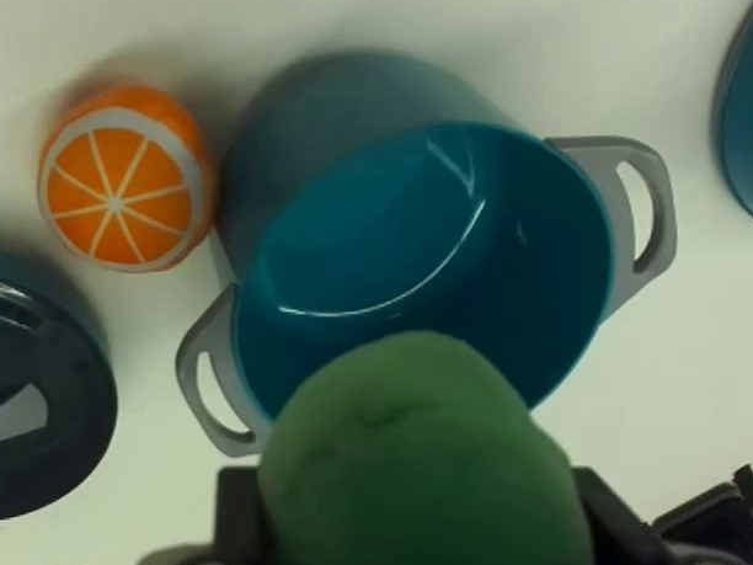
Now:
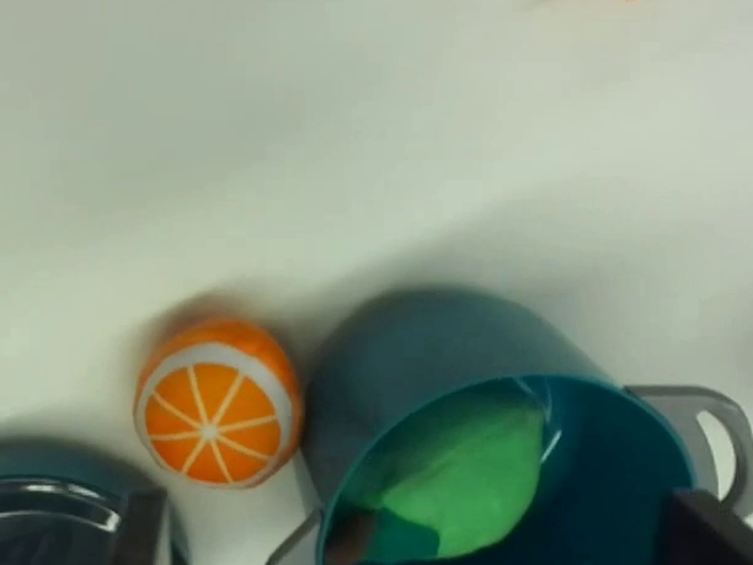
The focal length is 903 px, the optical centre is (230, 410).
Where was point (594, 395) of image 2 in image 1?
[515, 153]
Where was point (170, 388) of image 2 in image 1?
[71, 158]
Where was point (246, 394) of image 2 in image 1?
[152, 161]
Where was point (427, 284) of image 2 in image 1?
[343, 46]
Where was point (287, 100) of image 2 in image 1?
out of view
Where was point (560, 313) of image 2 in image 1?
[483, 75]
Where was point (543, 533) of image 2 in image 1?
[464, 310]
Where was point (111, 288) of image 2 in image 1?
[1, 59]
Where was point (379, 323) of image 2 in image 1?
[293, 89]
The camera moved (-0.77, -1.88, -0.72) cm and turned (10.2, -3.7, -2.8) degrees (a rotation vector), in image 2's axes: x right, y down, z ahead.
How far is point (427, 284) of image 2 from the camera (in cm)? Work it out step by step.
In image 1: (343, 46)
Lens distortion: small
Without the rotation = (343, 46) rotated by (-10.2, 3.7, 2.8) degrees = (409, 226)
Shift in y = 226 - 284 = -58 px
Pixels from centre = 226 - 410 = -184 px
Depth = (focal length × move down - pixels from centre × move ahead) / shift = (903 × (-1.88) - (-184) × (-0.72)) / (-58) = (-1697.64 - 132.48) / (-58) = -1830.12 / (-58) = 31.6 cm
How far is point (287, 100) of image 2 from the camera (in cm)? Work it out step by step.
In image 1: out of view, so can't triangulate
Depth by eye ≈ 28.3 cm
